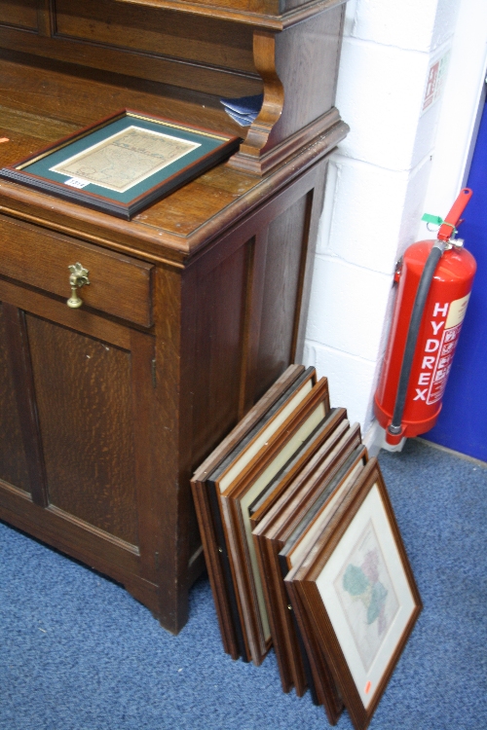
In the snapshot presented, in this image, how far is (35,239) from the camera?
1.27m

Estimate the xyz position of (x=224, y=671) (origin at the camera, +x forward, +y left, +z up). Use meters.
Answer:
(1.60, 0.04, -0.66)

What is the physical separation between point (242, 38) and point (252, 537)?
3.06 feet

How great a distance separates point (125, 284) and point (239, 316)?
0.29 metres

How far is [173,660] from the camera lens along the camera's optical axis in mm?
1615

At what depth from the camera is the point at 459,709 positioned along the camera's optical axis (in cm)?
155

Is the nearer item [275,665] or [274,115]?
[274,115]

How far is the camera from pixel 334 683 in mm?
1510

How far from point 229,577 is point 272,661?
258 mm

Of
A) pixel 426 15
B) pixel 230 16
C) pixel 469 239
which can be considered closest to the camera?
pixel 230 16

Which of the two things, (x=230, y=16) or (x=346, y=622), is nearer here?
(x=230, y=16)

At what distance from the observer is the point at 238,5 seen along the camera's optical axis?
1182mm

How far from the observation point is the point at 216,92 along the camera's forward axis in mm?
1445

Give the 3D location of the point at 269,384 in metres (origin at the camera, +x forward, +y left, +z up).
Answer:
(1.74, -0.06, -0.05)

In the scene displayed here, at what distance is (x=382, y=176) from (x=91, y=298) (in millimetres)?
722

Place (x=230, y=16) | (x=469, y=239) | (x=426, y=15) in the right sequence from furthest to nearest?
(x=469, y=239) > (x=426, y=15) > (x=230, y=16)

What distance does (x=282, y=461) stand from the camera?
62.3 inches

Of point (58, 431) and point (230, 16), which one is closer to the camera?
point (230, 16)

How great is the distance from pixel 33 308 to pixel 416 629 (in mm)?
1105

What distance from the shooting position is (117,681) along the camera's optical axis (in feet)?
5.13

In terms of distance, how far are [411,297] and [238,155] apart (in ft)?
1.98

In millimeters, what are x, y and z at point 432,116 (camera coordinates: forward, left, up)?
(1634, -414, 544)

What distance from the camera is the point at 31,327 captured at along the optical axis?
143 cm
